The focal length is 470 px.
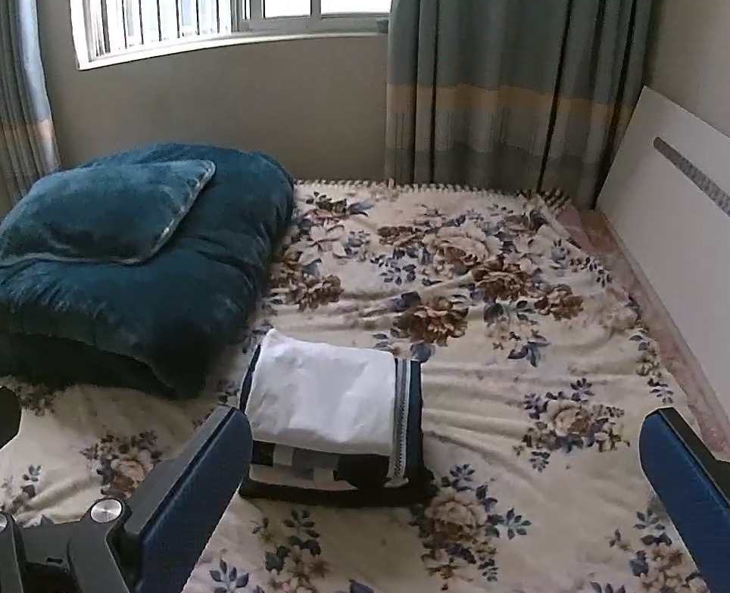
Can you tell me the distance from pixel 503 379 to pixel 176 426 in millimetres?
672

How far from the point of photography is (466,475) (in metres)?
0.752

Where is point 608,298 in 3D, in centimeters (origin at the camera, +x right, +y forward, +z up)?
(62.8, 109.1, -0.8)

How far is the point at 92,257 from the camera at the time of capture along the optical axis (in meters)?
0.958

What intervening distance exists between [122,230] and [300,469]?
2.242ft

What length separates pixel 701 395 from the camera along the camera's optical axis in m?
0.850

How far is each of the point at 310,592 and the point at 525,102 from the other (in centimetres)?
162.6

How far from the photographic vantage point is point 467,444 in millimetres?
799

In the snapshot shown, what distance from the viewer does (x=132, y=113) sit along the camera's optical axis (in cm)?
178.6

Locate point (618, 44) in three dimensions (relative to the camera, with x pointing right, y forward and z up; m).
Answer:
(0.869, 1.302, 0.910)

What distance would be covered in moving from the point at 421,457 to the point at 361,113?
1.395m

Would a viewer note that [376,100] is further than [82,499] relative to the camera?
Yes

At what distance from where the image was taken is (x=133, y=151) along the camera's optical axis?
1.345m

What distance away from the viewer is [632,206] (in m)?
1.337

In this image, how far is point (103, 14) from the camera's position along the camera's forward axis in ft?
5.529

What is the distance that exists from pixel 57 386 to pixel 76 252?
31.8 centimetres

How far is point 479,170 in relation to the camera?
5.542 ft

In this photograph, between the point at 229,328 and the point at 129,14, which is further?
the point at 129,14

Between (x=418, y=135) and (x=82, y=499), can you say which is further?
(x=418, y=135)

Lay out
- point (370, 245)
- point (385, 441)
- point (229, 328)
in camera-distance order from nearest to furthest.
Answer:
1. point (385, 441)
2. point (229, 328)
3. point (370, 245)

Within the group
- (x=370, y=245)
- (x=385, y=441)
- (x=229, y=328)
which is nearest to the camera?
(x=385, y=441)

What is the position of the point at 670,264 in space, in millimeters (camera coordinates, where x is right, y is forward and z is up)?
(856, 1108, 86)

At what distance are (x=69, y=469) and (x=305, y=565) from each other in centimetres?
52.9
